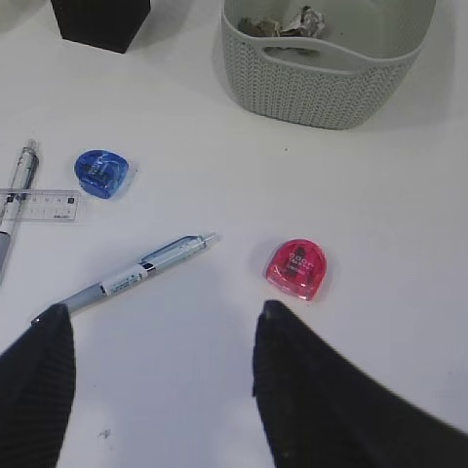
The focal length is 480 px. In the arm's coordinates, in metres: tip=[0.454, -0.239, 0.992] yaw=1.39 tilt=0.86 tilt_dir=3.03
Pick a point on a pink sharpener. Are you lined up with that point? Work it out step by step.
Pink sharpener: pixel (297, 270)
Going straight down, the gripper lands at: (181, 389)
Offset right in the picture ~ 0.085 m
Offset up in the picture ~ 0.076 m
Picture right, in the arm's axes = (cos(yaw), sin(yaw)) = (cos(1.39), sin(1.39)) = (0.180, 0.984)
Picture up, in the arm's axes = (-sin(yaw), cos(yaw)) = (-0.984, 0.180)
Move = offset right * picture right + offset up * picture up = 0.085 * (0.180, 0.984) + 0.076 * (-0.984, 0.180) = (-0.059, 0.097) m
New position = tip + move = (0.454, -0.239) + (-0.059, 0.097) = (0.395, -0.142) m
Length of the move = sqrt((-0.059)**2 + 0.097**2) = 0.114 m
Lined up (within 0.02 m)? 0.114 >= 0.02, so no
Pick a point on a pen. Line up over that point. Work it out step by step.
Pen: pixel (136, 278)
Going straight down, the gripper lands at: (181, 389)
Offset right in the picture ~ -0.031 m
Offset up in the picture ~ 0.077 m
Picture right, in the arm's axes = (cos(yaw), sin(yaw)) = (cos(1.39), sin(1.39)) = (0.180, 0.984)
Picture up, in the arm's axes = (-sin(yaw), cos(yaw)) = (-0.984, 0.180)
Move = offset right * picture right + offset up * picture up = -0.031 * (0.180, 0.984) + 0.077 * (-0.984, 0.180) = (-0.081, -0.017) m
New position = tip + move = (0.454, -0.239) + (-0.081, -0.017) = (0.373, -0.256) m
Length of the move = sqrt((-0.081)**2 + (-0.017)**2) = 0.083 m
Lined up before the move (within 0.02 m)? 0.083 >= 0.02, so no
